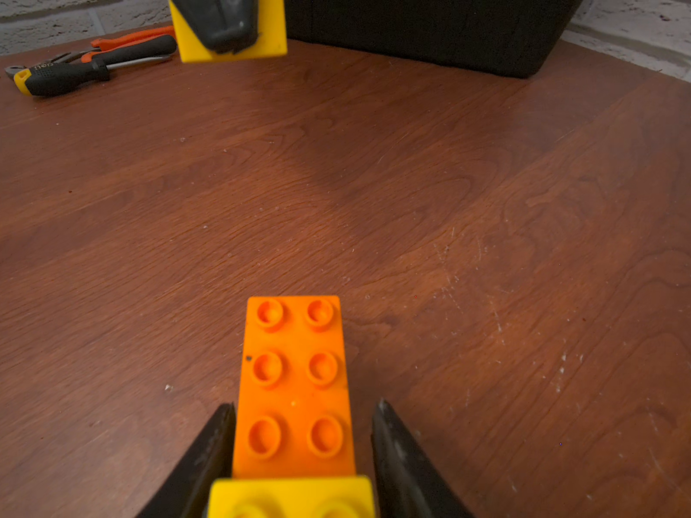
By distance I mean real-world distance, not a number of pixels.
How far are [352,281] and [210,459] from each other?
11.8 cm

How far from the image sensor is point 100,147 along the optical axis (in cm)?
21.4

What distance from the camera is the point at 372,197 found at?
216mm

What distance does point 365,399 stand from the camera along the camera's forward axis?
14.0 cm

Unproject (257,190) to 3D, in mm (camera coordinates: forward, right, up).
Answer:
(208, -66, 48)

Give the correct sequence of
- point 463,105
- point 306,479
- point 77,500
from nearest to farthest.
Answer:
point 306,479 < point 77,500 < point 463,105

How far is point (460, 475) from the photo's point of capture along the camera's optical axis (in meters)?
0.130

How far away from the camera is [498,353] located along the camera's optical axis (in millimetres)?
163

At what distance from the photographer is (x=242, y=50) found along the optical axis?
8.7cm

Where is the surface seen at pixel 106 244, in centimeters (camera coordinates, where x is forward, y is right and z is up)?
(16.6, -15.2, 0.9)

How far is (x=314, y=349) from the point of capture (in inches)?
3.33

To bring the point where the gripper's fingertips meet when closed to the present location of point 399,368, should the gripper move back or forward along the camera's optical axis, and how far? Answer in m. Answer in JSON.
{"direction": "forward", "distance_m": 0.056}

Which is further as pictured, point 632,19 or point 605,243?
point 632,19

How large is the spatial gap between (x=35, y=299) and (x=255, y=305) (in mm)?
153

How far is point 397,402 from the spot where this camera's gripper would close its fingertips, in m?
0.061

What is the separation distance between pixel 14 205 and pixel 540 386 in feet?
1.107

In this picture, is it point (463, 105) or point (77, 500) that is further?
point (463, 105)

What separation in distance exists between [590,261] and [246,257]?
0.714ft

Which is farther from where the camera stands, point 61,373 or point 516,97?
point 516,97

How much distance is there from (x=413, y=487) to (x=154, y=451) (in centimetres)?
11.3

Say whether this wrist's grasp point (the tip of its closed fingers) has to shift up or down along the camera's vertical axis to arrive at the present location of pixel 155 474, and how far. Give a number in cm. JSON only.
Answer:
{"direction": "down", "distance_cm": 3.4}

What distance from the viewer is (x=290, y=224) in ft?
0.633

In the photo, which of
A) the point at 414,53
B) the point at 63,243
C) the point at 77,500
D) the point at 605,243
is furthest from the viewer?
the point at 414,53

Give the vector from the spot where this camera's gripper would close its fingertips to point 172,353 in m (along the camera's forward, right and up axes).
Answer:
(0.042, -0.075, 0.004)

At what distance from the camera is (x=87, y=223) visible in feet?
0.565

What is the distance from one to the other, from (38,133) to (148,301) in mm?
209

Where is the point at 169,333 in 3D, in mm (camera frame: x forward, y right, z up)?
(142, -93, -37)
